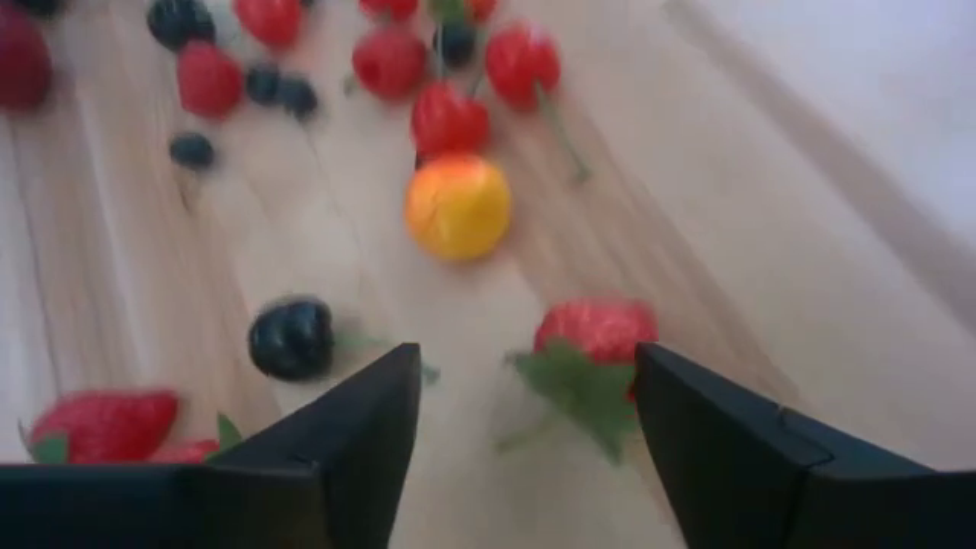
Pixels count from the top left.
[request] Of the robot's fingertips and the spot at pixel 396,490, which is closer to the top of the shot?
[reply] The robot's fingertips are nearer the top of the shot than the spot at pixel 396,490.
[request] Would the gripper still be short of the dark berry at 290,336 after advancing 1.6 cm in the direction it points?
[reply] Yes.
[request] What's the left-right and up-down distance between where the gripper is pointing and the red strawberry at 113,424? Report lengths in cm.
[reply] You'd go 12.0 cm to the left and 3.3 cm down.
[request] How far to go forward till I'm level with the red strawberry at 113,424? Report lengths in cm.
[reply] Around 2.2 cm forward.
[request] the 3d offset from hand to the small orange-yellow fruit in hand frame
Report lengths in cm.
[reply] 1.9 cm to the left, 3.0 cm up and 3.8 cm forward from the fingertips.
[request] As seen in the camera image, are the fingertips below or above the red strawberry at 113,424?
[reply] The fingertips appear above the red strawberry at 113,424 in the camera image.
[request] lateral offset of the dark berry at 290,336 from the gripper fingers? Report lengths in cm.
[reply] 6.6 cm to the left, more or less.
